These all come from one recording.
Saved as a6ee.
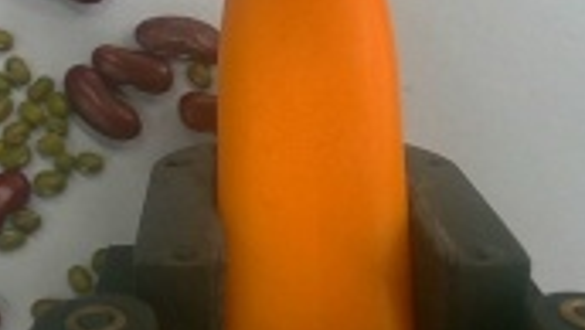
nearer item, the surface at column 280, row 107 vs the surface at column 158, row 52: the surface at column 280, row 107
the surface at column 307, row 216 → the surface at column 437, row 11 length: 11 cm
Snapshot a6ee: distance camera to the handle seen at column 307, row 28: 7 cm
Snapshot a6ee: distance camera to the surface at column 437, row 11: 17 cm
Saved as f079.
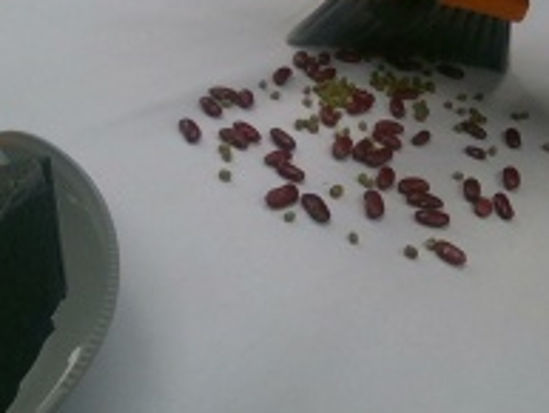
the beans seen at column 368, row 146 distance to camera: 30 cm
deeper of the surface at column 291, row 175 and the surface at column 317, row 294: the surface at column 291, row 175
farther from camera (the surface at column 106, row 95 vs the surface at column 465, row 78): the surface at column 465, row 78
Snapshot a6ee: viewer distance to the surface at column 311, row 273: 7 cm
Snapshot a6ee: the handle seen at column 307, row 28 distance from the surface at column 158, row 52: 8 cm
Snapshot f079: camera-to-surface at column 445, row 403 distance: 20 cm
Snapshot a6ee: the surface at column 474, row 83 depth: 17 cm
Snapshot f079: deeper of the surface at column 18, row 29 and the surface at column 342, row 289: the surface at column 18, row 29
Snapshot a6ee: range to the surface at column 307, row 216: 7 cm
